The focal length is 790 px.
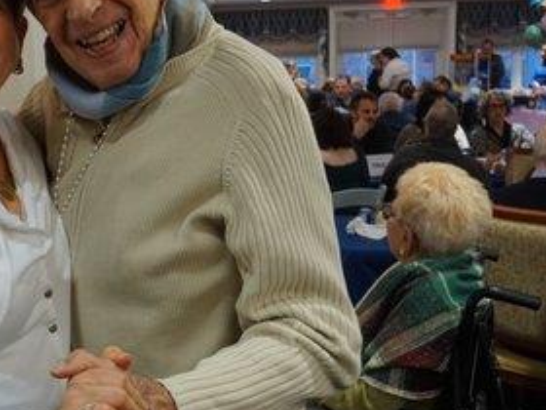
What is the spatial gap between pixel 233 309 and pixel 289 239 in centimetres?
15

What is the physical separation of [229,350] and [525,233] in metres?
2.34

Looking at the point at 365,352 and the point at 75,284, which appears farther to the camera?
the point at 365,352

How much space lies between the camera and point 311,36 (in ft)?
50.3

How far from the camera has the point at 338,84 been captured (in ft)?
33.5

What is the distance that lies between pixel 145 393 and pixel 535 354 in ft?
8.45

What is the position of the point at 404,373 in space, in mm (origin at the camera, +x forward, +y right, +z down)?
(1929, 306, 399)

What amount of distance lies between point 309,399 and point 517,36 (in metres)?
15.4

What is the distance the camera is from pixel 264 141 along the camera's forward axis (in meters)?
0.98

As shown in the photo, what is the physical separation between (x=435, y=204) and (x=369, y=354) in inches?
17.1

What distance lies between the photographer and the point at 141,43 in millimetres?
1005

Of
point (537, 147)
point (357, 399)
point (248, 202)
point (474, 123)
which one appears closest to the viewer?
point (248, 202)

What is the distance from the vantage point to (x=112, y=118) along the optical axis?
3.45 ft

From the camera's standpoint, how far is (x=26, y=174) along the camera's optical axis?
1.05 meters

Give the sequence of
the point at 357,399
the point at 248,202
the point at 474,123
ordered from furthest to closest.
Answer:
the point at 474,123, the point at 357,399, the point at 248,202

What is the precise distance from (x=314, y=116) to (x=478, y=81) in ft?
33.3

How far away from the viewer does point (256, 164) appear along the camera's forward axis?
967 mm

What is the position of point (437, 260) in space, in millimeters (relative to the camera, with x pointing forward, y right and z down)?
(2043, 402, 139)

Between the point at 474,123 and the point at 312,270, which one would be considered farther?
the point at 474,123

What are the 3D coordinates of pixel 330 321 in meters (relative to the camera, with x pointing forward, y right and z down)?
(0.99, 0.07, 0.14)

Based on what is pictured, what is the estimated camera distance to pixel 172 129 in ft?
3.28

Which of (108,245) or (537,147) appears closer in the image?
(108,245)

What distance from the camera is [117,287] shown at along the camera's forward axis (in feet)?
3.34
